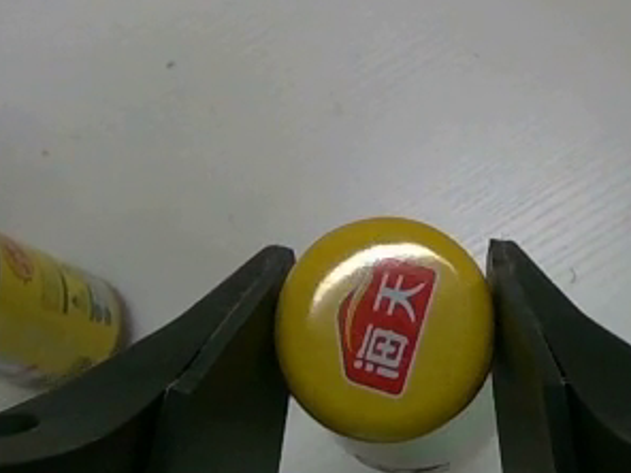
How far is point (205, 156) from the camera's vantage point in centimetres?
34.3

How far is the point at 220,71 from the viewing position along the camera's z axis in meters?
0.35

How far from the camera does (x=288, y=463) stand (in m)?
0.31

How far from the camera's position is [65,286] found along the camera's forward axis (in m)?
0.28

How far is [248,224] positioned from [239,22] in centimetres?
9.0

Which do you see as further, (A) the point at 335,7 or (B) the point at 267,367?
(A) the point at 335,7

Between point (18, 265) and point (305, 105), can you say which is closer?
point (18, 265)

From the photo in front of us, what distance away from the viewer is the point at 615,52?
33.5 centimetres

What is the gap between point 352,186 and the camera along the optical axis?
0.33 m

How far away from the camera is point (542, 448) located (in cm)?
7.9

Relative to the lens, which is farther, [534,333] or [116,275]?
[116,275]

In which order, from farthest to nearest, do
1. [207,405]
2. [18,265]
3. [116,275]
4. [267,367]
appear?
1. [116,275]
2. [18,265]
3. [267,367]
4. [207,405]

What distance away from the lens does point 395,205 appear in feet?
1.08

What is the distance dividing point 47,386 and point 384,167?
0.472 feet

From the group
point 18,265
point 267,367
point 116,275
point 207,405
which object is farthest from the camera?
point 116,275

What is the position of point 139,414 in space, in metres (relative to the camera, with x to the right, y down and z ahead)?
(-0.016, 0.016, 0.080)

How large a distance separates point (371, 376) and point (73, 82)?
0.904 feet

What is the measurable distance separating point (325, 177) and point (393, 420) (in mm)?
222

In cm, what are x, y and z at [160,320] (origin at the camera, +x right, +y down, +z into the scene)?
(-5.7, 3.1, 32.8)

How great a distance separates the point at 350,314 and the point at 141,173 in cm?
23.6

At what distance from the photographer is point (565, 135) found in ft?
1.08

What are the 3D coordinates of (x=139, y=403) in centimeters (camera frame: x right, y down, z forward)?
(-1.6, 1.6, 8.3)

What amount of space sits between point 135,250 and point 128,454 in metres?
0.27
